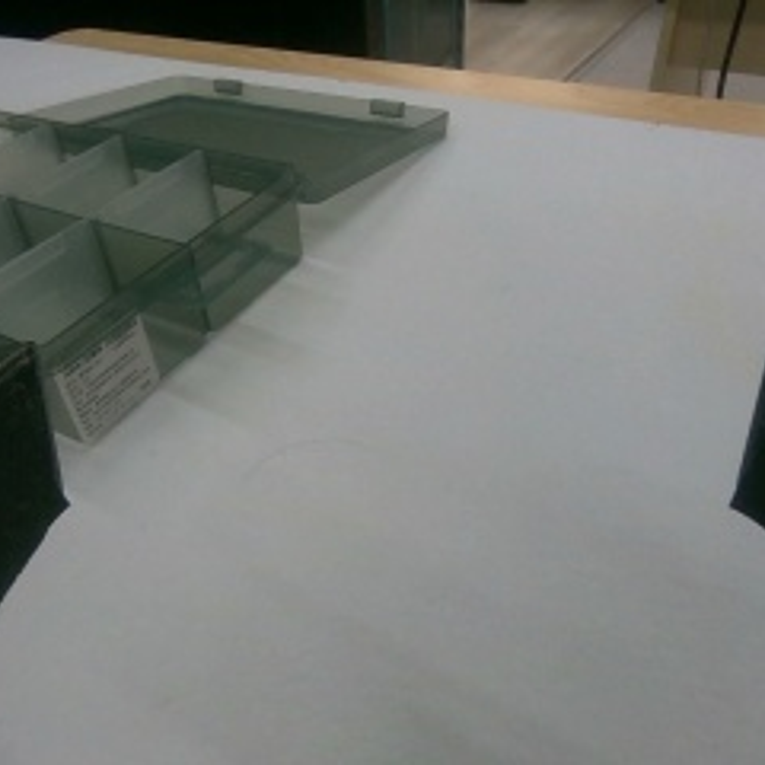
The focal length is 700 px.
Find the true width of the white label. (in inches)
about 1.3 in
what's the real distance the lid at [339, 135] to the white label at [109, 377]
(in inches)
about 9.1 in
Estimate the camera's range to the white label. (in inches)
about 8.7 in
